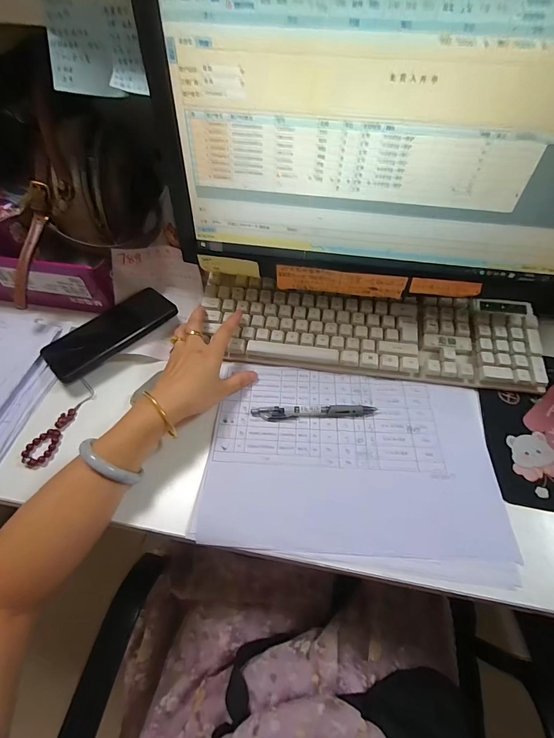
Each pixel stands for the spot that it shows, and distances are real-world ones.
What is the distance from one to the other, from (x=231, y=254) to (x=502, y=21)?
29.6 cm

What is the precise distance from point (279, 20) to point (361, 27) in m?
0.062

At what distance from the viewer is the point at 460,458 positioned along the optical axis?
14.46 inches

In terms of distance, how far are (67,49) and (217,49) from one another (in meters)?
0.188

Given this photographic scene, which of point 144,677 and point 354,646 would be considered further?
point 144,677

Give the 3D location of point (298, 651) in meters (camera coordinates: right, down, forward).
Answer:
(0.023, 0.302, 0.365)

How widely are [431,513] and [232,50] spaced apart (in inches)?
17.40

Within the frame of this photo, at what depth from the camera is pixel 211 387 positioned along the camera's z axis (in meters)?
0.371

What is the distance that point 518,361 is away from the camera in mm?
409

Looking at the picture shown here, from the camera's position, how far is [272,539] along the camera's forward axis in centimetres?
32.2

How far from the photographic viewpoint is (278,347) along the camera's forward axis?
435 mm

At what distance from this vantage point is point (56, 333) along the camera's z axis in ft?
1.509

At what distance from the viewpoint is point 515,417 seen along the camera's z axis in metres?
0.398

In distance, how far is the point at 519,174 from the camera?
315mm

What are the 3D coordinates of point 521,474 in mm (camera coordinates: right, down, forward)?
(250, 109, 354)

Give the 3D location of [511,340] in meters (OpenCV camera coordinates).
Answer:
(0.287, -0.034, 0.423)

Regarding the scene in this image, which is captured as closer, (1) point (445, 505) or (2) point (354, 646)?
(1) point (445, 505)

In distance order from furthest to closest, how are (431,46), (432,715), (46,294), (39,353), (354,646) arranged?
1. (46,294)
2. (39,353)
3. (354,646)
4. (432,715)
5. (431,46)

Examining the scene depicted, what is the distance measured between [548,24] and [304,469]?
40.0 cm

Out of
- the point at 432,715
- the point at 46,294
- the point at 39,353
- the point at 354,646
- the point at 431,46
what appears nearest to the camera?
the point at 431,46

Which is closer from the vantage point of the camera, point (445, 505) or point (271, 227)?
point (445, 505)

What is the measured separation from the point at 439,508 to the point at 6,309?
60.5cm

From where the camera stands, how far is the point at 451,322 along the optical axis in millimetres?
435
